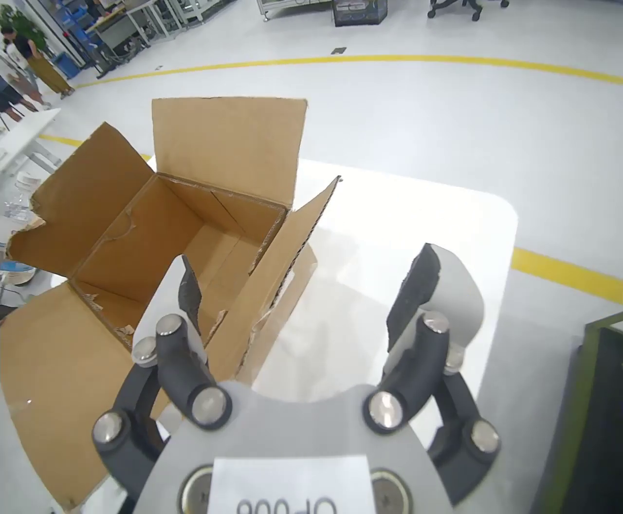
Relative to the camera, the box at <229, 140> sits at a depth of 30 centimeters.
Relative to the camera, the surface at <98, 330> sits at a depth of 29 centimeters.
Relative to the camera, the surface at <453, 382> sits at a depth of 8 centimeters.
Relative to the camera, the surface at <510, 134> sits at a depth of 111 centimeters.
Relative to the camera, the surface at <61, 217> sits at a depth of 34 centimeters.
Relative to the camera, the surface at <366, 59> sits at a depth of 178 centimeters.
